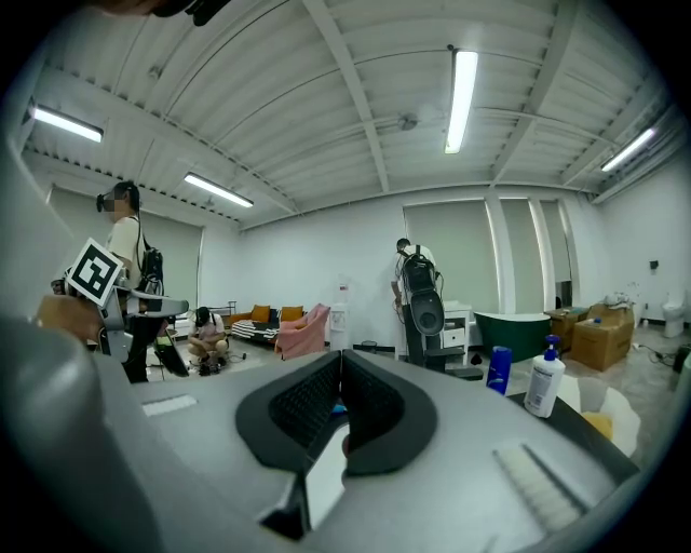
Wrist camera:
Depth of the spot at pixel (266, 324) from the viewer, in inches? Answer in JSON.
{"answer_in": 112.9}
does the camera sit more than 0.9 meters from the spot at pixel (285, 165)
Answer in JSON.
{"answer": true}
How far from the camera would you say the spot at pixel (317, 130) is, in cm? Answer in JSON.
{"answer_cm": 146.4}
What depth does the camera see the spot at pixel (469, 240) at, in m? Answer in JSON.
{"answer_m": 2.275}
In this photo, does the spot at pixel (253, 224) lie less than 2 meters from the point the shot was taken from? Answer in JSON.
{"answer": false}
